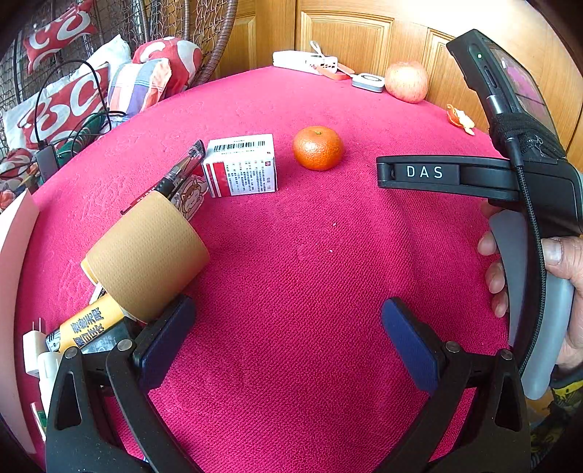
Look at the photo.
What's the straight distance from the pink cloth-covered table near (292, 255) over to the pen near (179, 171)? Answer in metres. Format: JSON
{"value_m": 0.087}
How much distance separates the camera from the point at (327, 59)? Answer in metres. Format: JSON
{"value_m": 0.359}
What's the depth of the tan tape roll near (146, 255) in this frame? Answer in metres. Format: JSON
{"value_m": 0.079}
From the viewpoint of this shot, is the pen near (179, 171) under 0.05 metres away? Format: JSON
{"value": false}
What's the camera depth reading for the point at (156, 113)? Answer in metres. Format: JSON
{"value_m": 0.275}
